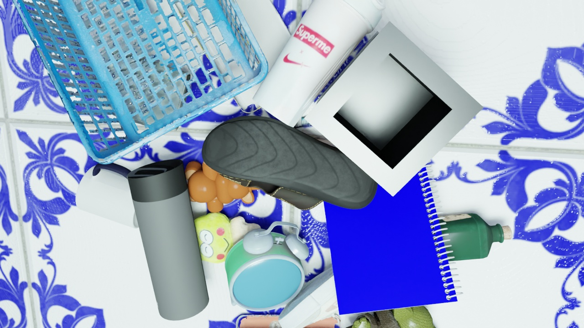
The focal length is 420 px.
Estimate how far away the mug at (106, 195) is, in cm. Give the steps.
Edge pixels: (113, 163), (113, 221)
Actual size across the line of sight ≈ 9.3 cm
Size in the image = 221 - 163 = 58 px
Depth = focal length * actual size / size in the image = 420 * 9.3 / 58 = 67.3 cm
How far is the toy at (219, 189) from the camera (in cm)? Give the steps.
Edge pixels: (186, 166), (252, 203)
Actual size across the line of sight ≈ 12.3 cm
Size in the image = sqrt((252 - 186)^2 + (203 - 166)^2) = 76 px
Depth = focal length * actual size / size in the image = 420 * 12.3 / 76 = 68.0 cm
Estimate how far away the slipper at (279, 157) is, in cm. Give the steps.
Edge pixels: (211, 131), (369, 203)
Actual size across the line of sight ≈ 26.5 cm
Size in the image = sqrt((369 - 211)^2 + (203 - 131)^2) = 174 px
Depth = focal length * actual size / size in the image = 420 * 26.5 / 174 = 64.0 cm
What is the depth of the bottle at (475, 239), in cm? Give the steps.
Edge pixels: (446, 238), (510, 231)
Actual size across the line of sight ≈ 9.9 cm
Size in the image = sqrt((510 - 446)^2 + (238 - 231)^2) = 64 px
Depth = focal length * actual size / size in the image = 420 * 9.9 / 64 = 65.0 cm
